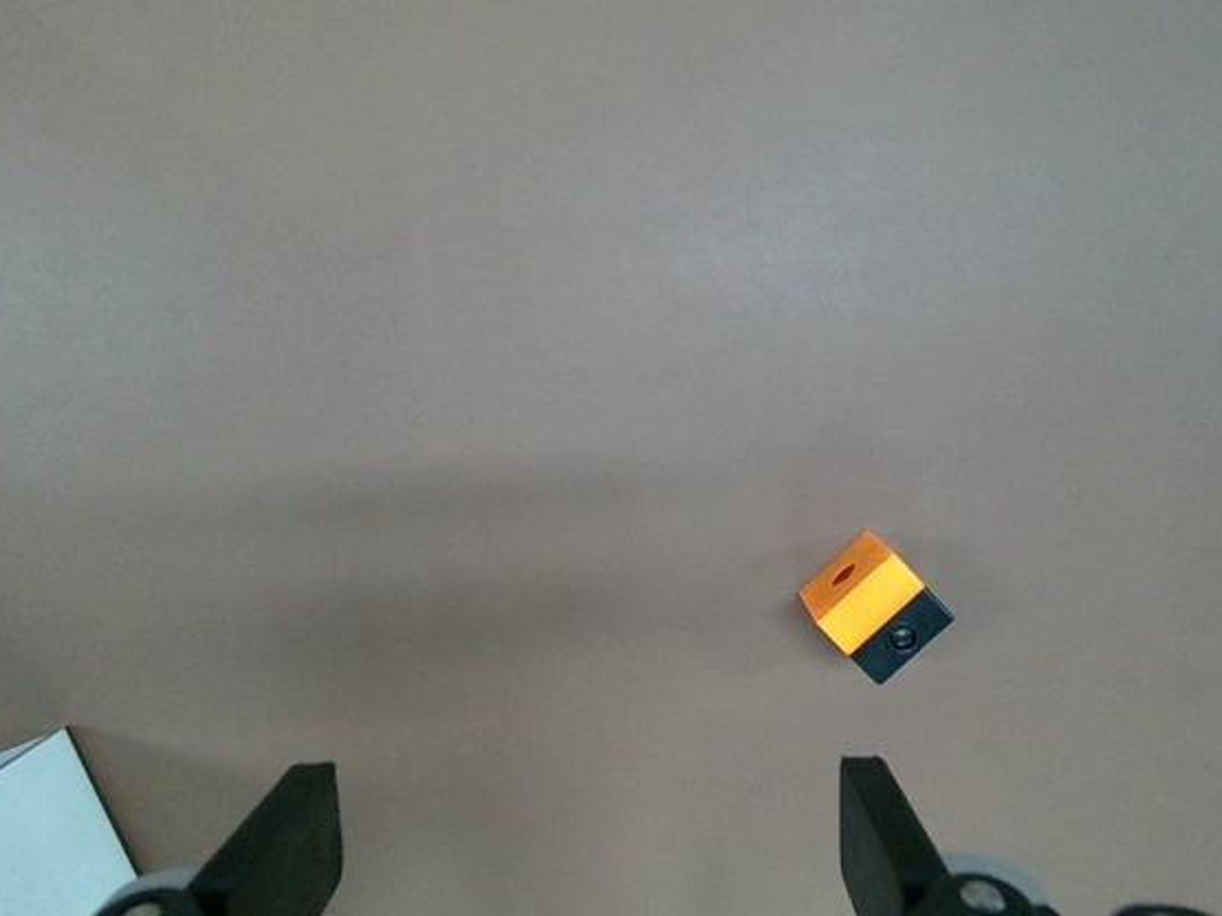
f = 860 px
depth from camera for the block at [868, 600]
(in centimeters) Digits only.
57.0
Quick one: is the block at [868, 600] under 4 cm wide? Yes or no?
No.
